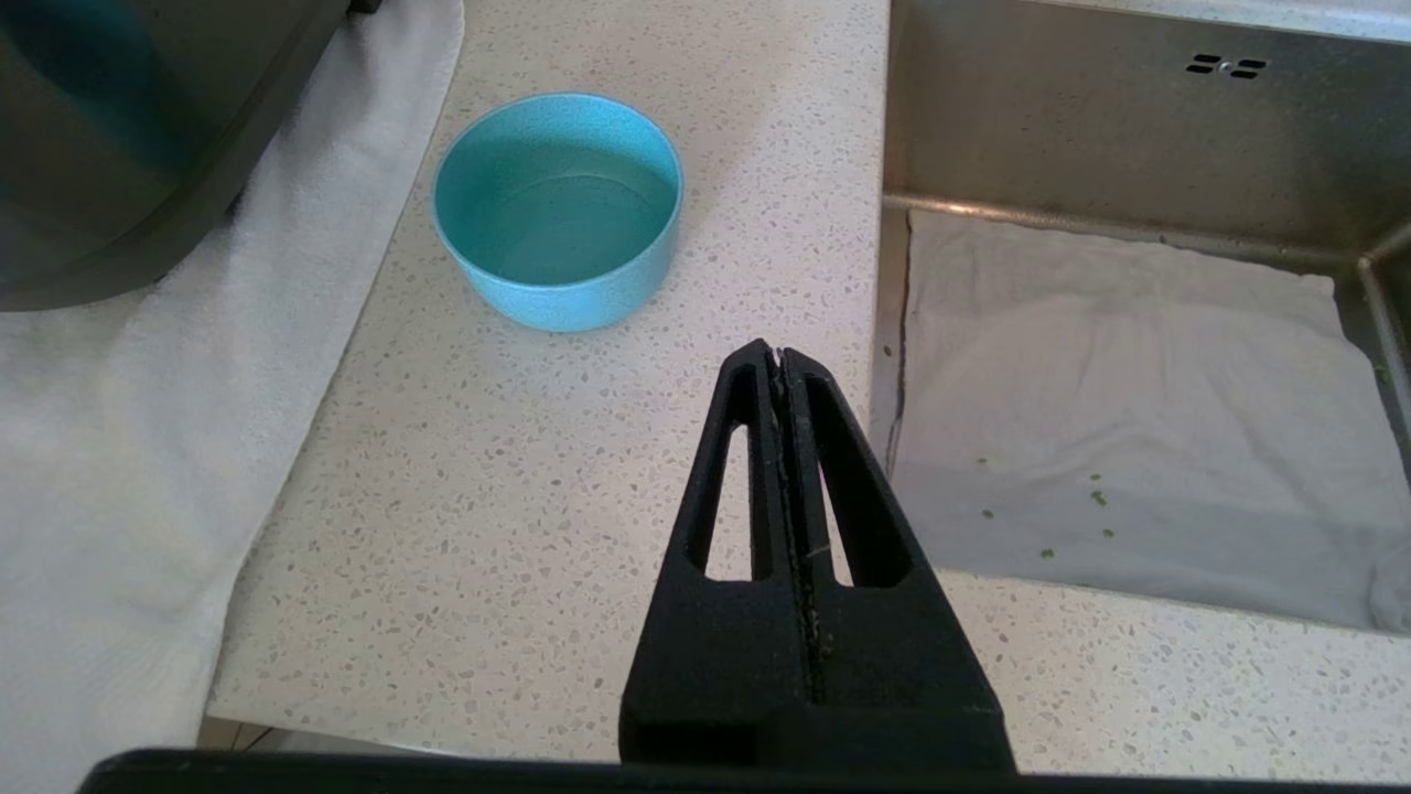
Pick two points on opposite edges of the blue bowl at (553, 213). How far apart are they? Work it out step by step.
True size ≈ 10.6 cm
Opposite edges: (536, 328), (572, 94)
Size in pixels = sqrt((572 - 536)^2 + (328 - 94)^2) = 237 px
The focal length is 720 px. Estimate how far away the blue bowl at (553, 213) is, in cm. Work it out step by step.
Distance from the camera = focal length * true size / size in pixels = 720 * 10.6 / 237 = 32.2 cm
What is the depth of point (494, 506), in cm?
30.8
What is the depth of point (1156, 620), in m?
0.300
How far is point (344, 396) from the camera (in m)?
0.325
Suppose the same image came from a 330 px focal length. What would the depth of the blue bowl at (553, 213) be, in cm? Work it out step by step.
Distance from the camera = focal length * true size / size in pixels = 330 * 10.6 / 237 = 14.8 cm
